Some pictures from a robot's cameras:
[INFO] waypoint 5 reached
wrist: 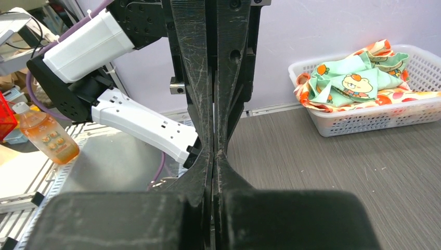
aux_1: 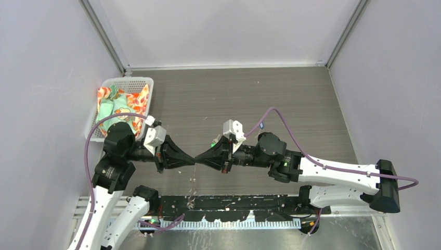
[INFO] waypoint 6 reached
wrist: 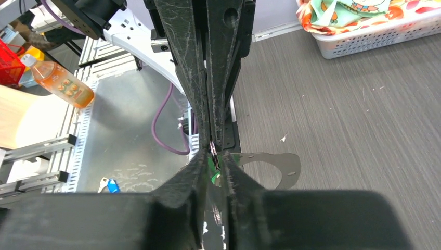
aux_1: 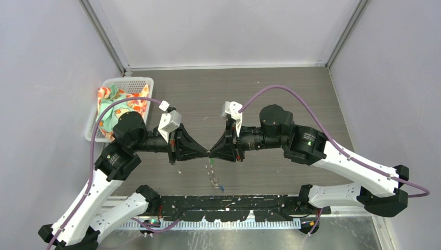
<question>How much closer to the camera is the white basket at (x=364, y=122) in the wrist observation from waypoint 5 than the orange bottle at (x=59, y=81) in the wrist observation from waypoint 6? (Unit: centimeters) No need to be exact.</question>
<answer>12 centimetres.</answer>
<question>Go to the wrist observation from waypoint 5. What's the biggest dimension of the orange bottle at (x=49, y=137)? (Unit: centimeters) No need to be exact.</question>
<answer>18 centimetres.</answer>
